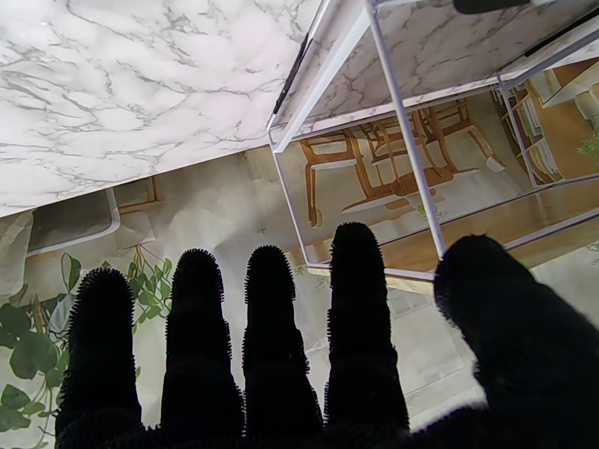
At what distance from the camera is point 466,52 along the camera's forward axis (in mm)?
386

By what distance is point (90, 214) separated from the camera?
0.64 metres

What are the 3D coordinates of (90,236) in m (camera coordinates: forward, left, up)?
(0.628, 0.402, -0.022)

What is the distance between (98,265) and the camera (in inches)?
24.70

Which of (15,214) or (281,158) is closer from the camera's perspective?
(15,214)

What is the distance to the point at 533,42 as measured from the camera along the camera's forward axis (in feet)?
1.42

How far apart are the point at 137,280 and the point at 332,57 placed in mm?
582

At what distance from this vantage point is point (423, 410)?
704 millimetres

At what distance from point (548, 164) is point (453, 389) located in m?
0.70

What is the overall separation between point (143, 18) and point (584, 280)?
110.1 cm

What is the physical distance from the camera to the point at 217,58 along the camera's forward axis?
0.756 ft

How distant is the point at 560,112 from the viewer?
1.04 m

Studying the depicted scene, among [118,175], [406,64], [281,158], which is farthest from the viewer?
[281,158]

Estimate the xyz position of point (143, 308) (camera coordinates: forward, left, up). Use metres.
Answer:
(0.644, 0.305, -0.164)

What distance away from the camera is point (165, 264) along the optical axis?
671 millimetres

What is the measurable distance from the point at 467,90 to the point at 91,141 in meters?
0.53

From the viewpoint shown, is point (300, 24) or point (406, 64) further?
point (406, 64)

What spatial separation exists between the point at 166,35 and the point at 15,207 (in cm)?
35.5

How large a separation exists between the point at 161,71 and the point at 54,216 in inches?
21.82

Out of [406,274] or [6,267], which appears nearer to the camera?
[406,274]

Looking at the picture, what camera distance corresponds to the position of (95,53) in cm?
18.4

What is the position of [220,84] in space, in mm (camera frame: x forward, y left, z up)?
(269, 63, 111)

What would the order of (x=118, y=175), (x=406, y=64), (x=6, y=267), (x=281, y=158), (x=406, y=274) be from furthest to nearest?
(x=281, y=158) > (x=6, y=267) > (x=118, y=175) > (x=406, y=64) > (x=406, y=274)
